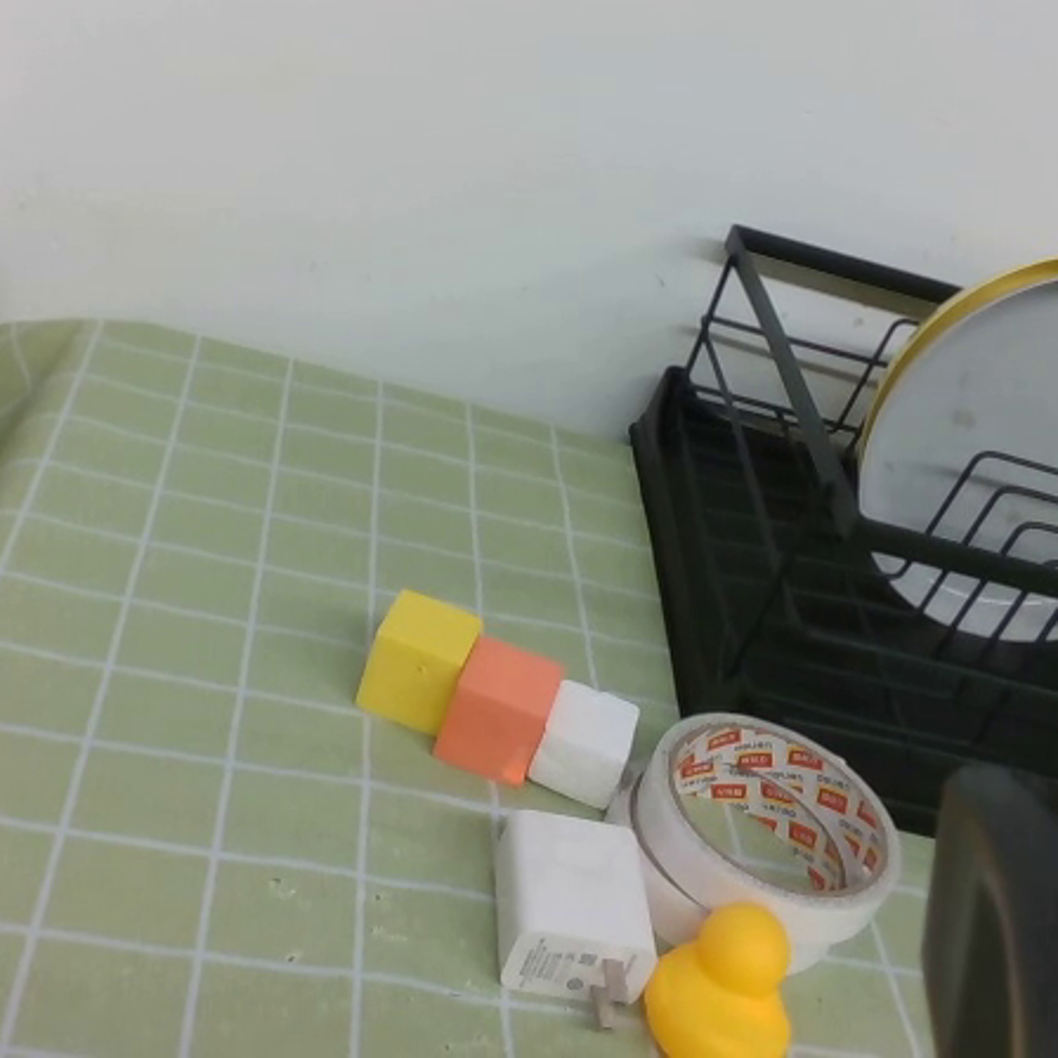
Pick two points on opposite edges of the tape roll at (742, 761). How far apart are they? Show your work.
Physical size ≈ 9.3 cm
Opposite edges: (647, 764), (856, 933)
Size in the image = √((856 - 647)² + (933 - 764)²) = 269 px
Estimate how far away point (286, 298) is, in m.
0.786
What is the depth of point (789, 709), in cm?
59.9
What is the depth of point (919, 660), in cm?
63.7
